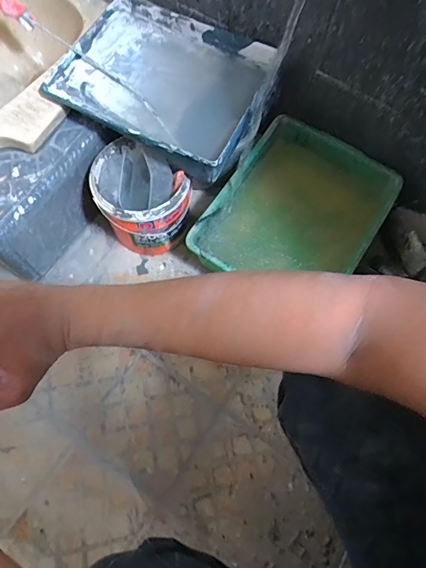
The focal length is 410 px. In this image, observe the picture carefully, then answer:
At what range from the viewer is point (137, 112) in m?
0.74

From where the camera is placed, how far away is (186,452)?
77.0cm

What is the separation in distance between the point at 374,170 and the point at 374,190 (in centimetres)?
4.2

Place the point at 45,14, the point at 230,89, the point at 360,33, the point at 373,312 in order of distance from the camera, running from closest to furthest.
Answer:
1. the point at 373,312
2. the point at 360,33
3. the point at 230,89
4. the point at 45,14

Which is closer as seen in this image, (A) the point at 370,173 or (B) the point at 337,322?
(B) the point at 337,322

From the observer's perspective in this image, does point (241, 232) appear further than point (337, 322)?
Yes

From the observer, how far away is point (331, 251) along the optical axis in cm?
84.9

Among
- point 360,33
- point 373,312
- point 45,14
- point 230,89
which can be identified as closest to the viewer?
point 373,312

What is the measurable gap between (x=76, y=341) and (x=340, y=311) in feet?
0.72

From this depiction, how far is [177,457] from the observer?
765 mm

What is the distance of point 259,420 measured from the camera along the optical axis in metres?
0.79

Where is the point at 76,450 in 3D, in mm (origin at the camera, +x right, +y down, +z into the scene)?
(-253, 308, 753)

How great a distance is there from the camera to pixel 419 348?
0.865 feet

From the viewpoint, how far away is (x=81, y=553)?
696 millimetres

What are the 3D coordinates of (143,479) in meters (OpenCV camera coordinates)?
(-0.128, 0.357, 0.743)

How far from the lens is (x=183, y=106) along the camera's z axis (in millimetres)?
760

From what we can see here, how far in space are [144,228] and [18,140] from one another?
26.6 cm

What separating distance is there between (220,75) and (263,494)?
79.7cm

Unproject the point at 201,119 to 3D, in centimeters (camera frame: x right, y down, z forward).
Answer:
(-2.2, -29.9, 74.0)

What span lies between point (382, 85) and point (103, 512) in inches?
34.95

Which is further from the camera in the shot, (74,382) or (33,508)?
(74,382)

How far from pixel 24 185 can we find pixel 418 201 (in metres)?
0.82

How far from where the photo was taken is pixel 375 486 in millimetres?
359
